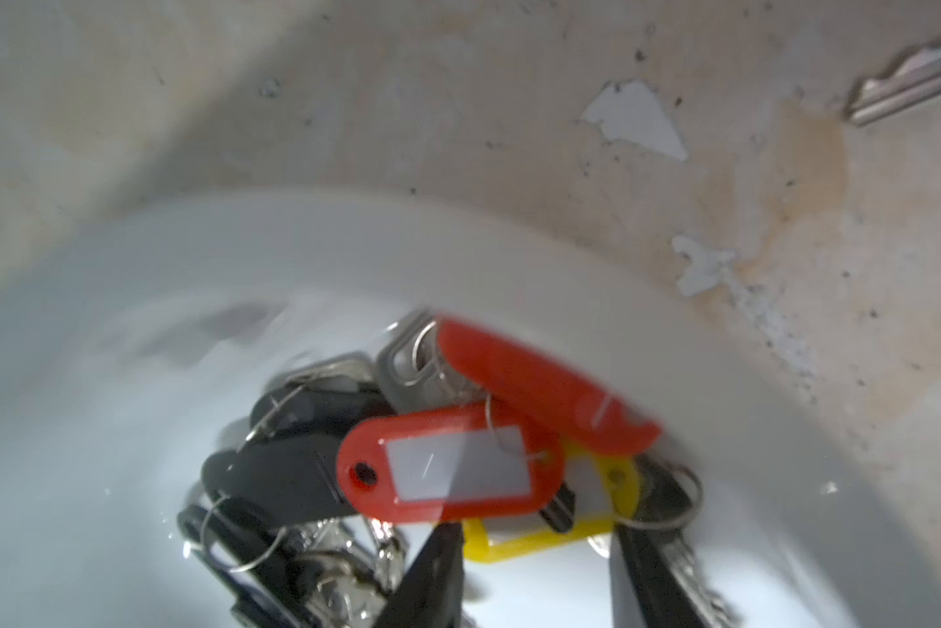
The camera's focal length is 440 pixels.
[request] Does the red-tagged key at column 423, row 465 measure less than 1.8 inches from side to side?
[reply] yep
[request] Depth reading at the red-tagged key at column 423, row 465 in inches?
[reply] The camera is 3.7 inches from the red-tagged key at column 423, row 465.
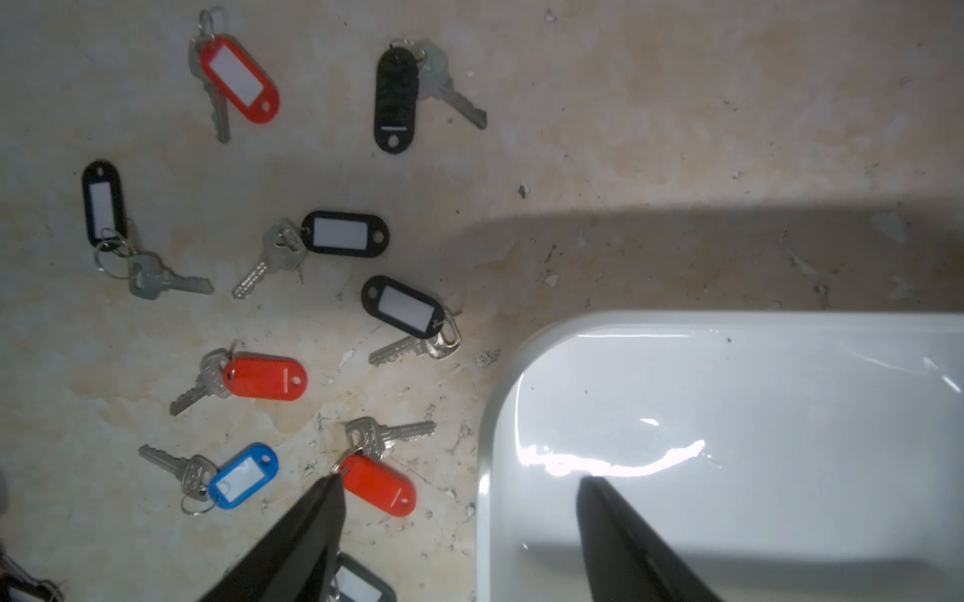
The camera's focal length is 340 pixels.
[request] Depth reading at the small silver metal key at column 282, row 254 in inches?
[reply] The camera is 7.5 inches from the small silver metal key at column 282, row 254.
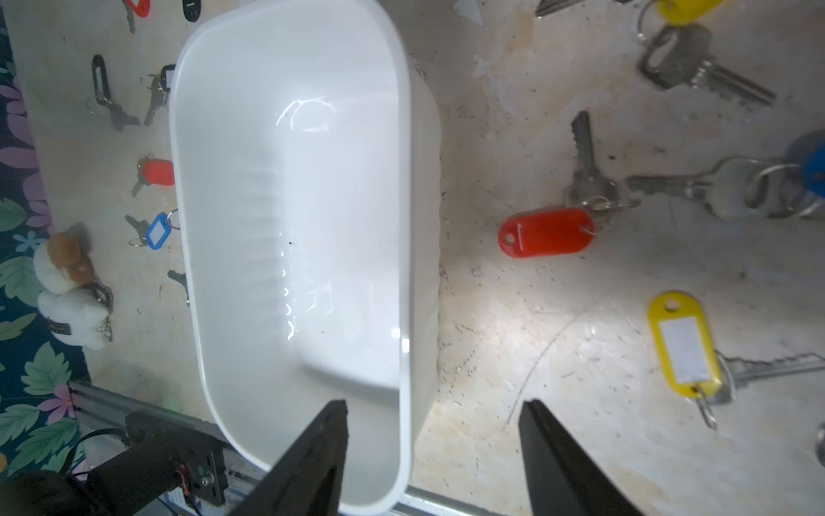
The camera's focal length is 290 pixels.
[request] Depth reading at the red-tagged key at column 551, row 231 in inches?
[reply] The camera is 6.0 inches from the red-tagged key at column 551, row 231.
